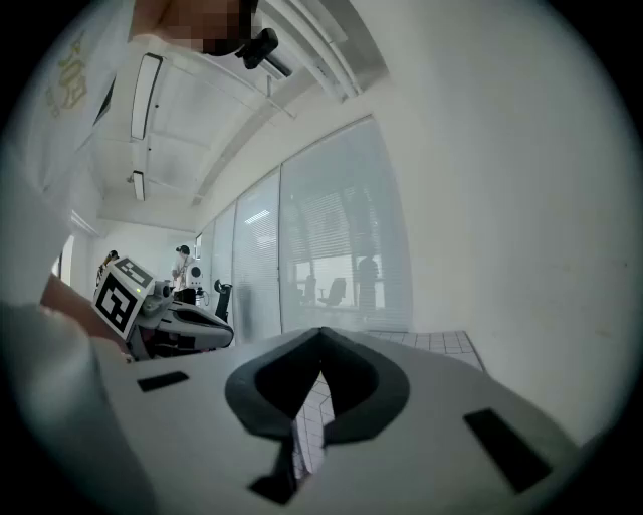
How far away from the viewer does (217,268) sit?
94.87 inches

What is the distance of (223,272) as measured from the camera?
222.0cm

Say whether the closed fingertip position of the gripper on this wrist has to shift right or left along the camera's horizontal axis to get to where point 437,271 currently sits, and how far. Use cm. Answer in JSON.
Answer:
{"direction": "right", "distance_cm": 61.4}

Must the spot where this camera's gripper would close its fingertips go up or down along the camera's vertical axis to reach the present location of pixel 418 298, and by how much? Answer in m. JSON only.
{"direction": "down", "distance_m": 0.179}

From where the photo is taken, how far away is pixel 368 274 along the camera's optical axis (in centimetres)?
90.1

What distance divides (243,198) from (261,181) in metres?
0.47

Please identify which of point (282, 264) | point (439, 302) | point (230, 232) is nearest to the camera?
point (439, 302)

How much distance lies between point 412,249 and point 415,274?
13.2 centimetres

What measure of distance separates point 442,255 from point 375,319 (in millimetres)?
523

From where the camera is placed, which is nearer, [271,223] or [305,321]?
[305,321]

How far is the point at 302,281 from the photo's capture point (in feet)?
3.92

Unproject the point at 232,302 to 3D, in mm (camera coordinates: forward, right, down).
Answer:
(1958, -1259, 685)

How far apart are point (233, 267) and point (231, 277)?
158mm

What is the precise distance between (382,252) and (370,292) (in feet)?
0.81

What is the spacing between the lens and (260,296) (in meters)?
1.52

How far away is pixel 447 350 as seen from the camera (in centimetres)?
44.0

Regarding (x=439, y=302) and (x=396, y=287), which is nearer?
(x=439, y=302)

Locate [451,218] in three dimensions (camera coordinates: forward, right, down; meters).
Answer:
(0.635, 0.688, -0.188)

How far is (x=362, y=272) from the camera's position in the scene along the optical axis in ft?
3.03

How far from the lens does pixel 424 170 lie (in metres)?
0.72

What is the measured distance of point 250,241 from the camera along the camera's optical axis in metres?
1.73

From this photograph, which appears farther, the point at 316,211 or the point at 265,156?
the point at 265,156

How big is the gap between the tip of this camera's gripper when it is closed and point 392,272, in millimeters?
828

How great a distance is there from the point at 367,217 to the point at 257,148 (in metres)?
2.14

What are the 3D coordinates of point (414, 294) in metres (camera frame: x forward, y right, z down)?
(0.725, 0.508, 0.212)

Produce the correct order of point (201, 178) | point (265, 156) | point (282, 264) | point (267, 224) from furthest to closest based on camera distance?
point (201, 178)
point (265, 156)
point (267, 224)
point (282, 264)

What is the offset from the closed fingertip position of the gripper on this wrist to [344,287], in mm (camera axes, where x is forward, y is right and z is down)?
(881, 167, 163)
